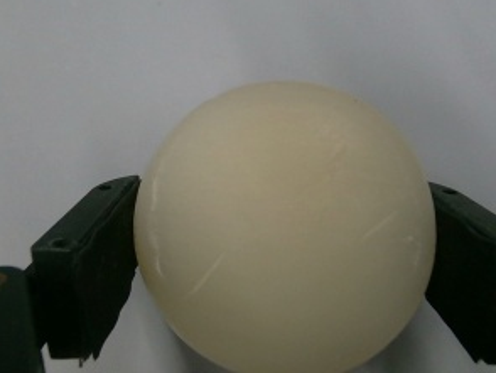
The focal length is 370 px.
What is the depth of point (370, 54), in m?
0.122
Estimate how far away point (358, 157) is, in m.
0.067
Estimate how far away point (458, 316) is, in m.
0.072
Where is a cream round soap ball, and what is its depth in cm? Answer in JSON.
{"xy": [285, 225], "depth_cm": 6.3}
